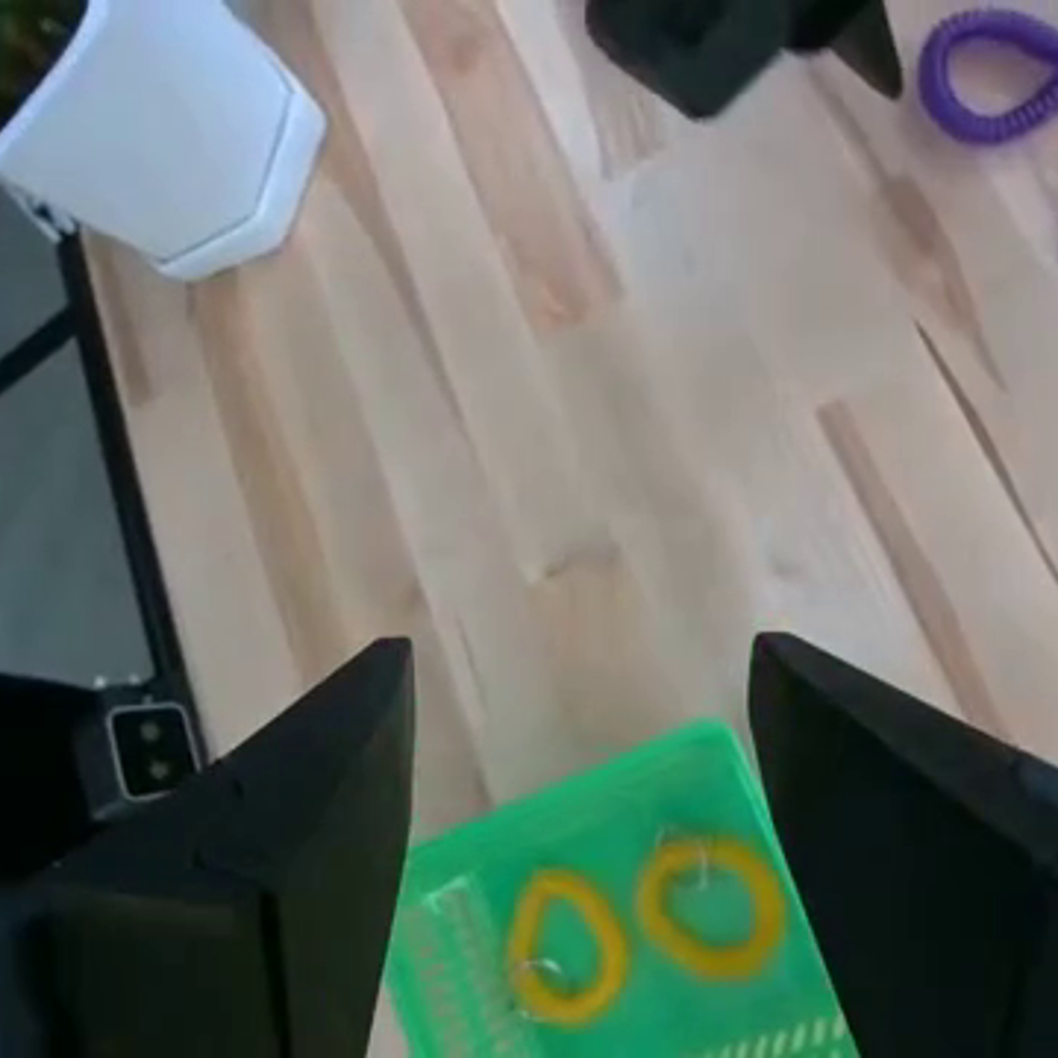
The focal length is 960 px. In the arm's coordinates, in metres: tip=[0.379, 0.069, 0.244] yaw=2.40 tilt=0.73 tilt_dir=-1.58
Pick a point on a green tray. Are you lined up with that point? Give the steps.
Green tray: at (454, 941)
Spot straight below the gripper: (920, 683)
Gap right in the picture ≈ -0.172 m
Gap up in the picture ≈ -0.101 m
Picture right, in the arm's axes = (cos(yaw), sin(yaw)) = (cos(2.40), sin(2.40)) = (-0.737, 0.675)
Picture up, in the arm's axes = (-sin(yaw), cos(yaw)) = (-0.675, -0.737)
Move = gap right * picture right + gap up * picture up = -0.172 * (-0.737, 0.675) + (-0.101) * (-0.675, -0.737) = (0.195, -0.042) m
Goal = tip + move = (0.379, 0.069) + (0.195, -0.042) = (0.574, 0.027) m
Distance to move = sqrt(0.195^2 + (-0.042)^2) = 0.199 m
Lined up (within 0.02 m)? 0.199 >= 0.02, so no
